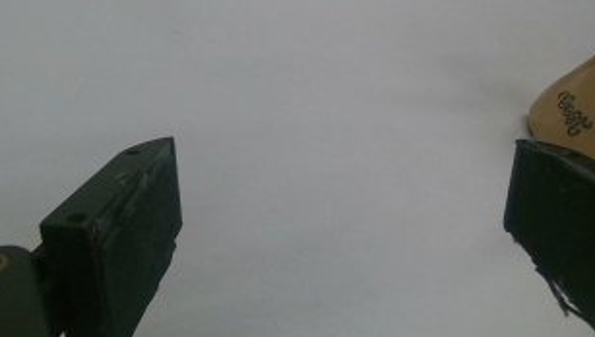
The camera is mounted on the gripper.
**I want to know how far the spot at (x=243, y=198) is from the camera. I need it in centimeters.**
about 17.4 centimeters

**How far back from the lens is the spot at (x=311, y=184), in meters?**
about 0.190 meters

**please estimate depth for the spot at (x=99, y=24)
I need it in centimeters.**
about 21.2 centimeters

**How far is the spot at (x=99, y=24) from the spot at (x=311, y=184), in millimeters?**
about 136 millimeters

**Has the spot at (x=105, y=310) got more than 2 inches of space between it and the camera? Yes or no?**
yes

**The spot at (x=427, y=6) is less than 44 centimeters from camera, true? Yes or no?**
yes

